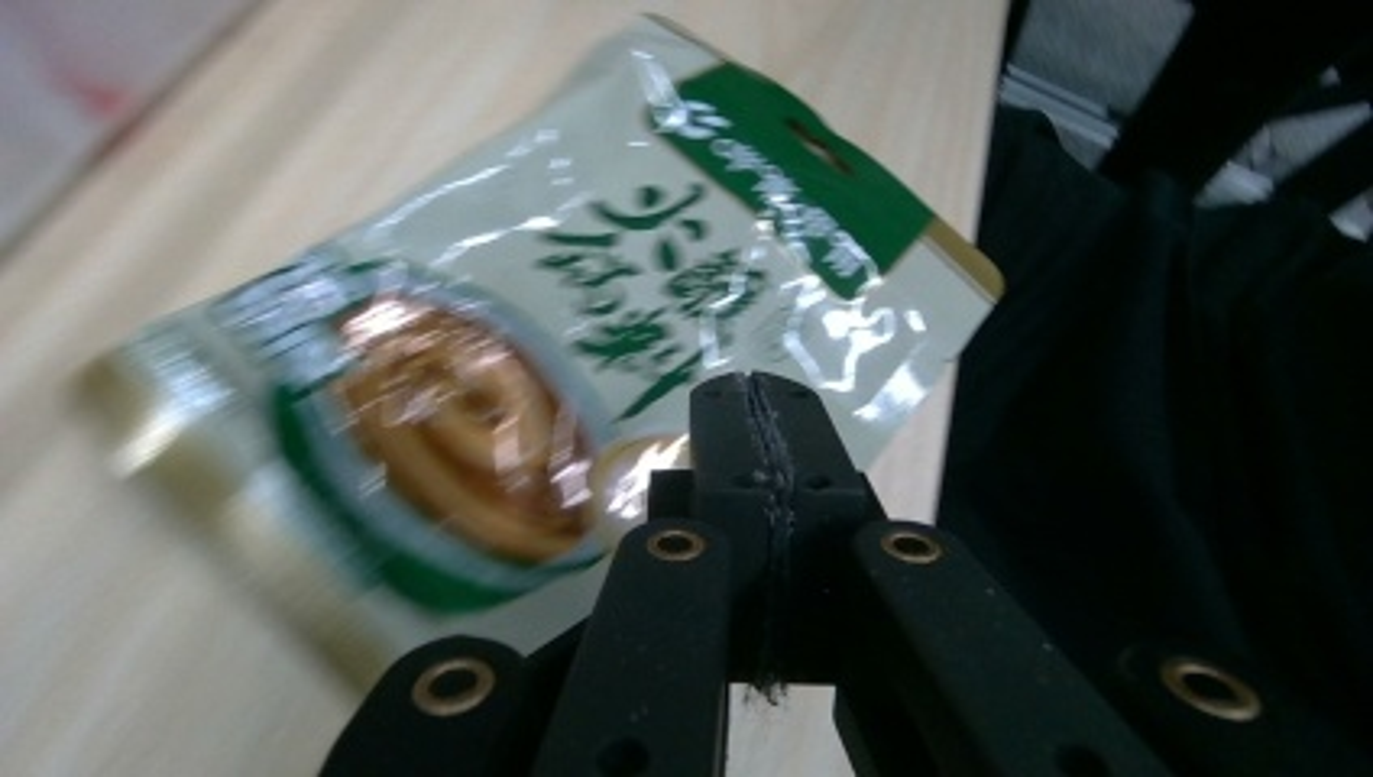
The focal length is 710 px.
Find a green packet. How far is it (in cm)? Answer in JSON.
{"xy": [396, 416], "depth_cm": 12.6}
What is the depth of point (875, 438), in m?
0.16
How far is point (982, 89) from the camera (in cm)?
22.9
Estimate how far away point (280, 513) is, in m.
0.12
